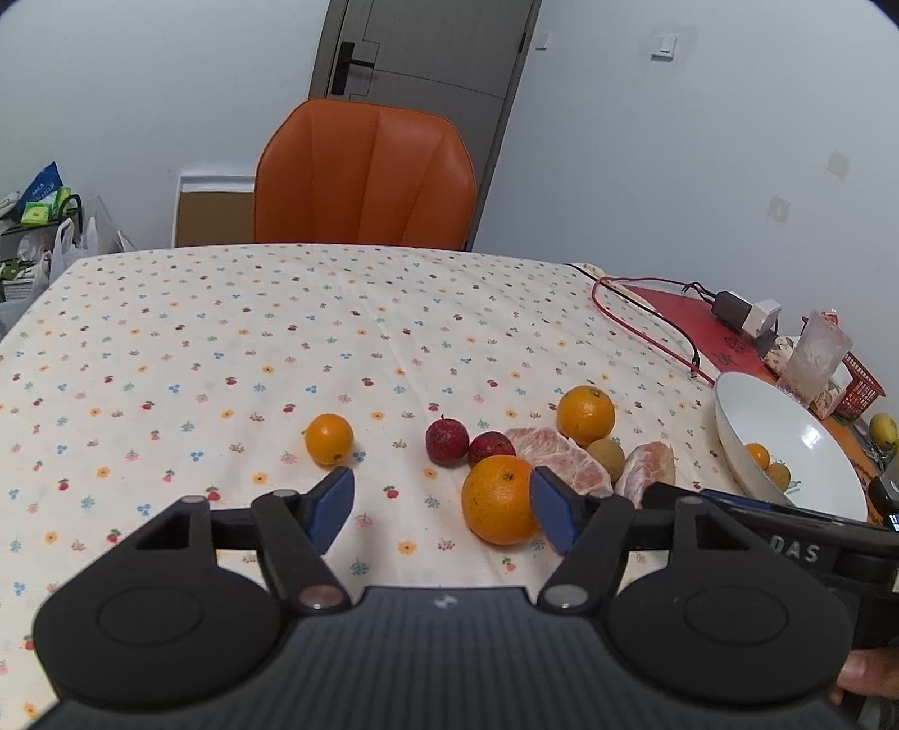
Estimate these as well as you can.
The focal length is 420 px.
1. Someone meant to say 'the right one' of the big orange near (585, 411) and the small orange near (329, 434), as the camera sees them, but said 'the left one' by mistake. Which did they intend, the big orange near (585, 411) or the small orange near (329, 434)?
the big orange
2. To push the big orange near (585, 411) toward the small orange near (329, 434), should I put my hand on the right or left side of the big orange near (585, 411), as seen from the camera?
right
